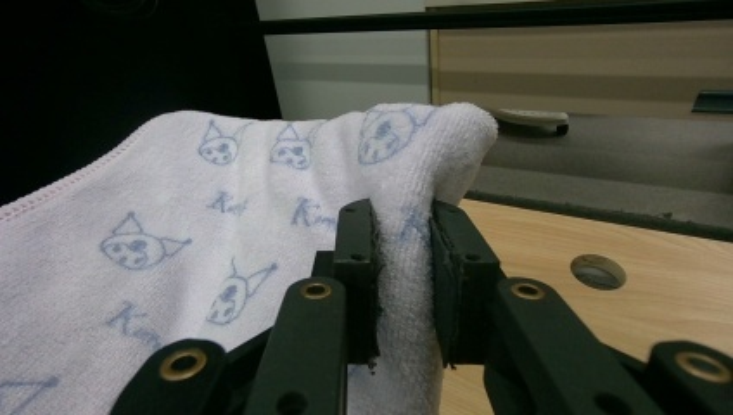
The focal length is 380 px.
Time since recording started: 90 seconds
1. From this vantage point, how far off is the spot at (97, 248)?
approx. 11.4 cm
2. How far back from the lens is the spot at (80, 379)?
approx. 8.9 cm
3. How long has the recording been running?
The recording has been running for 90 seconds.
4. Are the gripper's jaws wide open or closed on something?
The jaws are closed on something.
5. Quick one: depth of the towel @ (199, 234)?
approx. 12.5 cm
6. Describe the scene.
A black two-fingered gripper is pinching a white towel printed with blue cartoon faces and lettering. Behind it is a light wood-look surface with a round hole. Further back are a grey floor and pale panels.
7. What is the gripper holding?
It is holding a white towel with a blue cartoon print.
